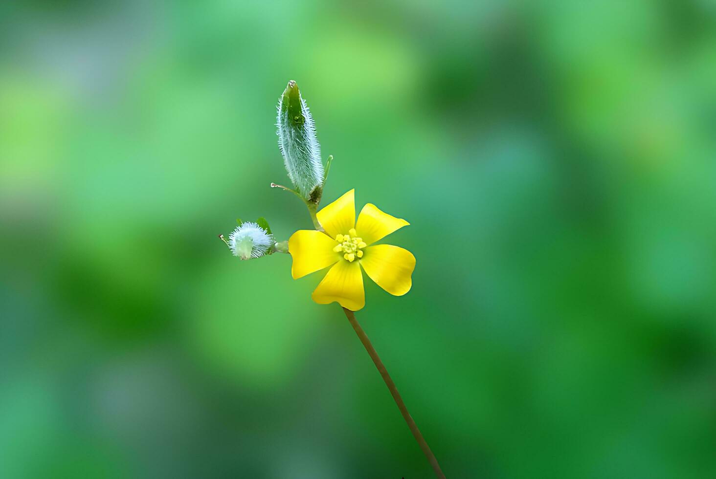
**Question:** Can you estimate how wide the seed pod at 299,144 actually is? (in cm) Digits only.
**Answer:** 0.3

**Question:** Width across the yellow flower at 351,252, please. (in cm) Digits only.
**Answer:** 1.2

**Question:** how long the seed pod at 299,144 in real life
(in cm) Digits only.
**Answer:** 1.1

